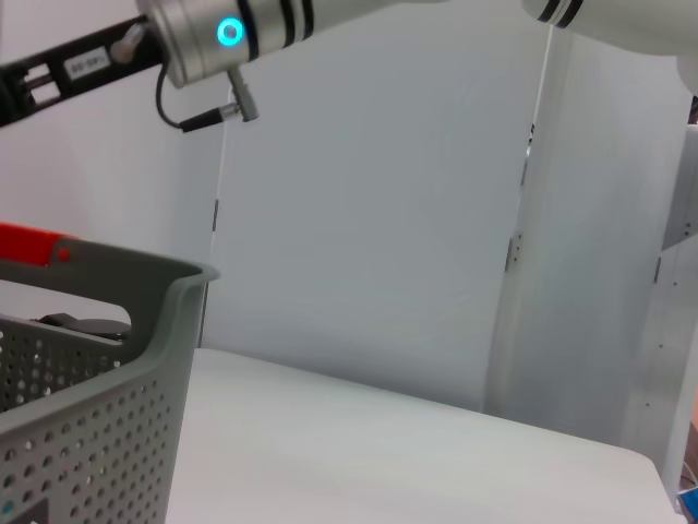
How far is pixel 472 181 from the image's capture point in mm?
821

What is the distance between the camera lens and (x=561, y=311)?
0.900m

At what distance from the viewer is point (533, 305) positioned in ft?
2.844

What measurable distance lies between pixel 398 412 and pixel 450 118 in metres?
0.360

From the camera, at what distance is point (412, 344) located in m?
0.860

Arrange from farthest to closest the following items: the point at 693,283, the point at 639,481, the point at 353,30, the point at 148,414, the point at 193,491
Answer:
the point at 693,283
the point at 353,30
the point at 639,481
the point at 193,491
the point at 148,414

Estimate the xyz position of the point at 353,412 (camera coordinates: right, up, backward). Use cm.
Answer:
(1.3, -16.3, -74.5)

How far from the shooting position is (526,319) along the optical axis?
0.863 m

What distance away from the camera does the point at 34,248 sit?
441mm

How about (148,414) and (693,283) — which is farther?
(693,283)

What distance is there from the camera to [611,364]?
0.985 m

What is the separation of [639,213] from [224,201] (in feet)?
1.925

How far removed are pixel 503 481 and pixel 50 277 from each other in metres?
0.430

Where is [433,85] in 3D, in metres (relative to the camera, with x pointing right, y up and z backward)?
(0.112, 0.222, -0.818)

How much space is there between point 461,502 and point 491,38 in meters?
0.531

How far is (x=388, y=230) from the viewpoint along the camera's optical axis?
0.850 m

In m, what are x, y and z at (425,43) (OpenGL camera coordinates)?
(0.102, 0.272, -0.814)

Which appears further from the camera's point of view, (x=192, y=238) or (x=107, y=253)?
(x=192, y=238)

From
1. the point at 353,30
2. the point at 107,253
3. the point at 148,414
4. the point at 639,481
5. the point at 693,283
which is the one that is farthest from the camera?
the point at 693,283

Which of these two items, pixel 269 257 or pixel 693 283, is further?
pixel 693 283

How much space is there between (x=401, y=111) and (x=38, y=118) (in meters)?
0.425

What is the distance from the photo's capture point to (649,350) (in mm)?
1603
